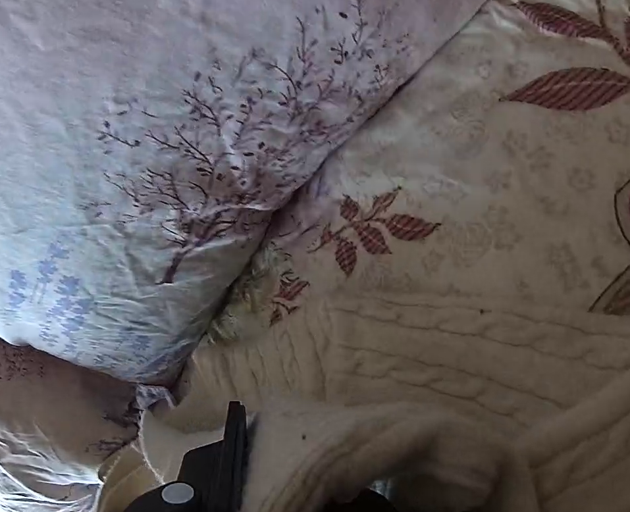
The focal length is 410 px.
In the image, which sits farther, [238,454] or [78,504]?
[78,504]

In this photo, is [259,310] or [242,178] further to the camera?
[259,310]

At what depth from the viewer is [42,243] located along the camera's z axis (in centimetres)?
12.2

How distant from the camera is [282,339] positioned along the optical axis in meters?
0.15

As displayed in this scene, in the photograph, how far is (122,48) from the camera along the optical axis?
0.08m

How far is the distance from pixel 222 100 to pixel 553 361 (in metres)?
0.11

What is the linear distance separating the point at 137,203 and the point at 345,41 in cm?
8.2

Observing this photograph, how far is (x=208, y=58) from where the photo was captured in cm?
9.2

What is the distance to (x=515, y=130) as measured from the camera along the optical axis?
0.333 feet

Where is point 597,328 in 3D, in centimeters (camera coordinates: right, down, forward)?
(6.3, 1.3, 7.3)

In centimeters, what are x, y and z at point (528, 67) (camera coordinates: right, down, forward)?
(6.6, -5.8, 10.1)

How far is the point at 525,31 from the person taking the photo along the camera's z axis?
0.339ft

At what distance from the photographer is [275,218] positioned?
0.620ft

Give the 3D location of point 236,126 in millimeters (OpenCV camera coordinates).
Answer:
(-22, -39, 116)

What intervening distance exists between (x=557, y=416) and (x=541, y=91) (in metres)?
0.09

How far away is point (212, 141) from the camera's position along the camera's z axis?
0.385 feet

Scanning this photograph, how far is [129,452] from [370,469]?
0.25m

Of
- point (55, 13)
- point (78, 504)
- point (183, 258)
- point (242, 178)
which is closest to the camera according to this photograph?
point (55, 13)

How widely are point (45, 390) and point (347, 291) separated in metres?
0.23

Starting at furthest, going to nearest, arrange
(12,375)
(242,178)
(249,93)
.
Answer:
(12,375) > (242,178) > (249,93)

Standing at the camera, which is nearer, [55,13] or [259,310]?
[55,13]

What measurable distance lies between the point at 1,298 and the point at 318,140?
15.3 cm

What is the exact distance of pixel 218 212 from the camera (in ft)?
0.48
